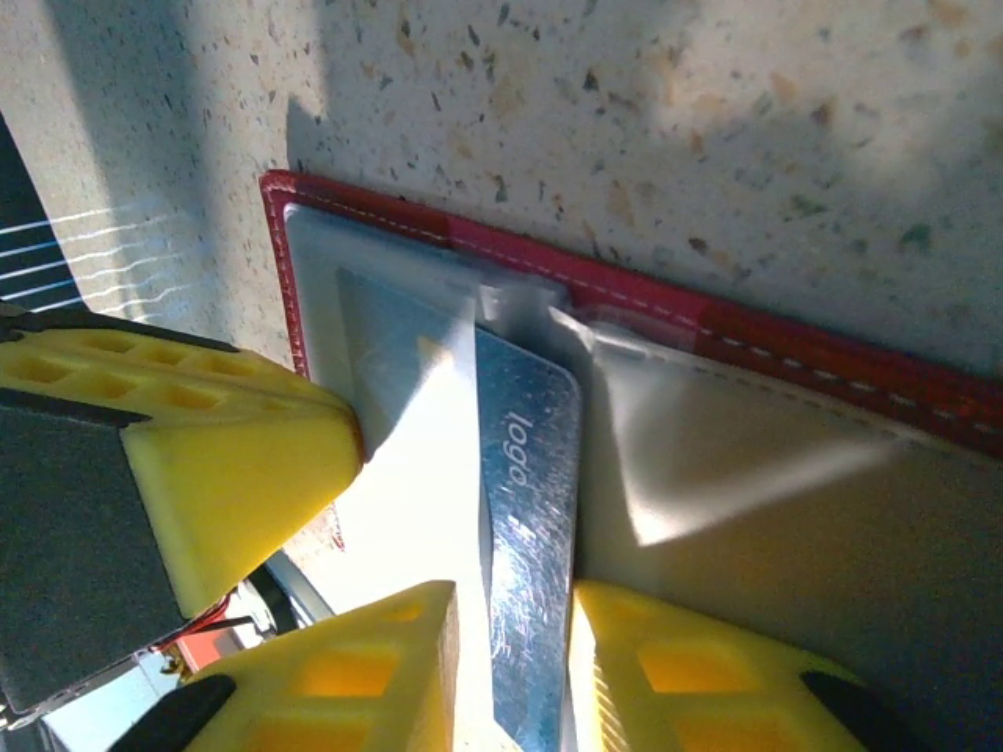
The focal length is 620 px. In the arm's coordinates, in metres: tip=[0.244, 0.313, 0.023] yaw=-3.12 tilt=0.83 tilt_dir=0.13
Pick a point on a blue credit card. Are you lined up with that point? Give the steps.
Blue credit card: at (532, 455)
Spot straight below the gripper: (544, 586)
Error right in the picture ≈ -0.004 m
Error up in the picture ≈ 0.023 m
Picture right, in the arm's axes = (cos(yaw), sin(yaw)) = (cos(-3.12), sin(-3.12)) = (-1.000, -0.022)
Picture up, in the arm's axes = (-sin(yaw), cos(yaw)) = (0.022, -1.000)
Move = error right × picture right + error up × picture up = -0.004 × (-1.000, -0.022) + 0.023 × (0.022, -1.000) = (0.005, -0.023) m
Target = tip + move = (0.244, 0.313) + (0.005, -0.023) = (0.249, 0.290) m
Distance to move = √(0.005² + (-0.023)²) = 0.024 m
Lined up (within 0.02 m)? 0.024 ≥ 0.02, so no
